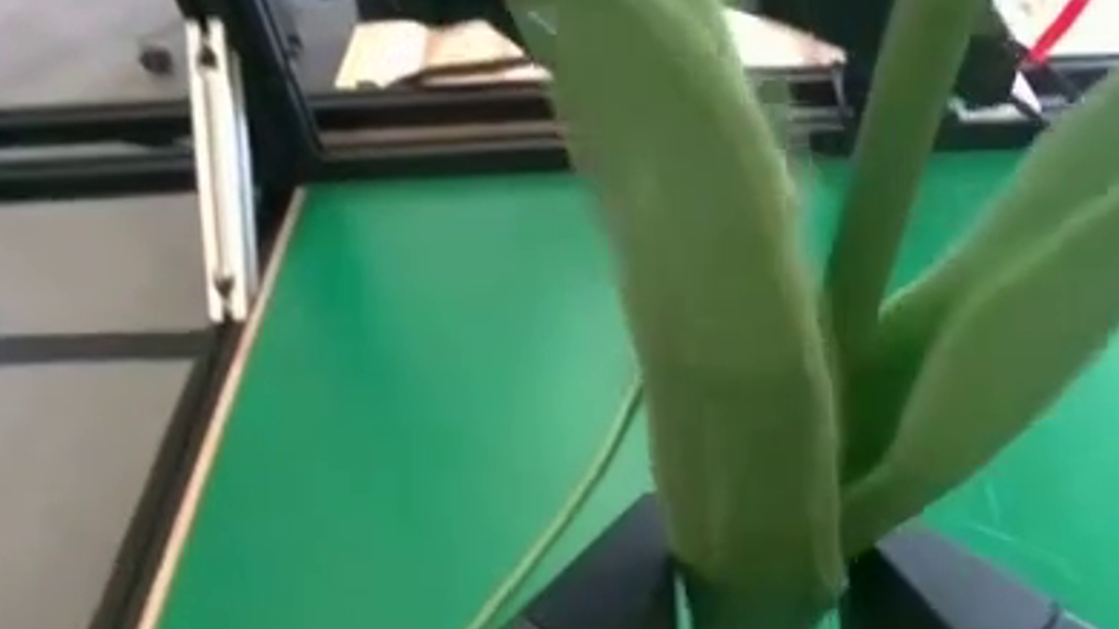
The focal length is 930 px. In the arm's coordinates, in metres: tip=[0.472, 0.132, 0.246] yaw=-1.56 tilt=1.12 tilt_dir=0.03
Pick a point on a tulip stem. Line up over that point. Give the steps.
Tulip stem: at (908, 107)
Spot straight below the gripper: (782, 540)
Offset right in the image ≈ 0.009 m
Offset up in the image ≈ 0.007 m
Image right, in the arm's axes = (cos(yaw), sin(yaw)) = (cos(-1.56), sin(-1.56)) = (0.011, -1.000)
Image up, in the arm's axes = (-sin(yaw), cos(yaw)) = (1.000, 0.011)
Move = offset right × image right + offset up × image up = 0.009 × (0.011, -1.000) + 0.007 × (1.000, 0.011) = (0.007, -0.009) m
New position = tip + move = (0.472, 0.132) + (0.007, -0.009) = (0.479, 0.123) m
Distance to move = √(0.007² + (-0.009)²) = 0.011 m
Lined up before the move (within 0.02 m)? 0.011 < 0.02, so yes
